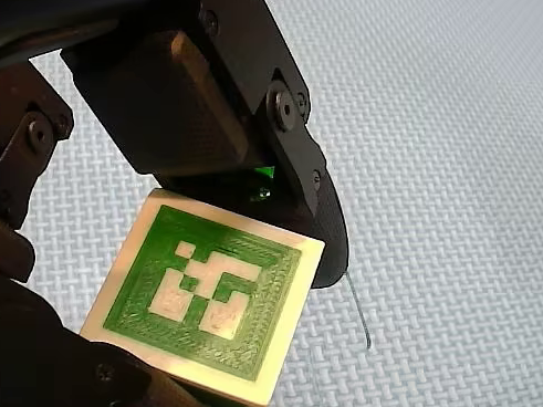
Q1. Is distance camera to the point at (522,119) smaller than 55 centimetres?
A1. Yes

Q2. Is distance camera to the point at (518,73) smaller than 80 centimetres?
A2. Yes

Q3. Is distance camera to the point at (354,106) smaller than 10 centimetres?
A3. No

Q4. Is distance camera to the point at (530,211) smaller than 10 centimetres?
A4. No

Q5. Is distance camera to the point at (346,316) smaller than 9 centimetres?
A5. No

Q6. Is distance camera to the point at (473,186) smaller than 10 centimetres?
A6. No

Q7. Let me know whether the point at (82,131) is farther from the camera than 14 centimetres.
A7. Yes

